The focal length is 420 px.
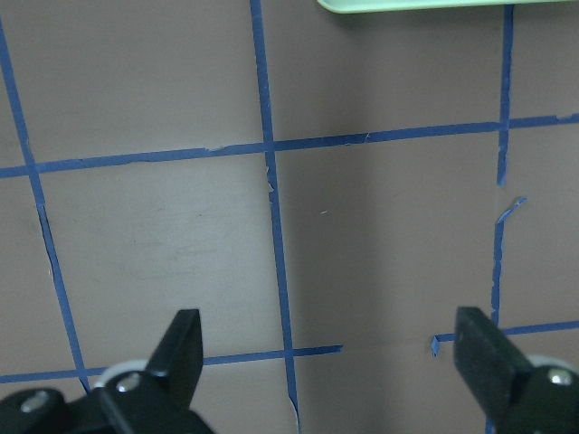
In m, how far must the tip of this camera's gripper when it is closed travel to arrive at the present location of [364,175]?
0.30

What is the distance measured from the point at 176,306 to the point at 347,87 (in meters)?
0.29

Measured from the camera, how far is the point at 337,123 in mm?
424

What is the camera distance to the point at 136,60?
1.316ft

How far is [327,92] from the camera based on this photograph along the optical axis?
416 millimetres

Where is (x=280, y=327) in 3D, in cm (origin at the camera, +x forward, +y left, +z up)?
(48.0, 1.9, -12.7)

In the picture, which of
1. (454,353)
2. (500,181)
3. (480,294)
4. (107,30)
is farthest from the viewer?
(480,294)

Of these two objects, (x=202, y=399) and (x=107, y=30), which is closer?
(x=107, y=30)

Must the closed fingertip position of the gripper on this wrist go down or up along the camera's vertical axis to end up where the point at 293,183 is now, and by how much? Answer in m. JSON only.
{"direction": "up", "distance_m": 0.071}

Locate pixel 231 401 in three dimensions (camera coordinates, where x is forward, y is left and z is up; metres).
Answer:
(0.504, 0.078, -0.222)

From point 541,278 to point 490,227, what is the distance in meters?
0.09

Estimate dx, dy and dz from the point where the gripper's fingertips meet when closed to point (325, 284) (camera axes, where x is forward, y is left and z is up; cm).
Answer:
(30.9, -2.0, -3.8)

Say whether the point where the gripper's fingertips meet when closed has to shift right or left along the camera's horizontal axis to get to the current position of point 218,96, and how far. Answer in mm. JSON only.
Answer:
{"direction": "left", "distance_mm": 88}

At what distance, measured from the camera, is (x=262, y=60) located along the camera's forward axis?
15.96 inches

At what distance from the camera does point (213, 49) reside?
401 millimetres

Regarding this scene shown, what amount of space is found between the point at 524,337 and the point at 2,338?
1.962 feet

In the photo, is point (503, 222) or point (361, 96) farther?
point (503, 222)

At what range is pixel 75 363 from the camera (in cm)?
48.3

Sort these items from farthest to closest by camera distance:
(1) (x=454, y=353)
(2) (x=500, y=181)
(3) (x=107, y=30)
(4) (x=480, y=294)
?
(4) (x=480, y=294)
(2) (x=500, y=181)
(3) (x=107, y=30)
(1) (x=454, y=353)

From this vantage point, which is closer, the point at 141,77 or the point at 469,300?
the point at 141,77

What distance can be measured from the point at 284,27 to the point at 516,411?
0.39 meters

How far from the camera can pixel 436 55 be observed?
0.41m

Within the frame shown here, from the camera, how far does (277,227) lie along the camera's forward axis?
44.9cm

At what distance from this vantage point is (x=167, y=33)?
396mm

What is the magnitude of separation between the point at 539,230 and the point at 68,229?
504 mm

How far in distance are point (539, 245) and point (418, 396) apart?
0.744 feet

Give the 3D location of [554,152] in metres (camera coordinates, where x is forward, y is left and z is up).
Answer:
(0.440, -0.268, 0.066)
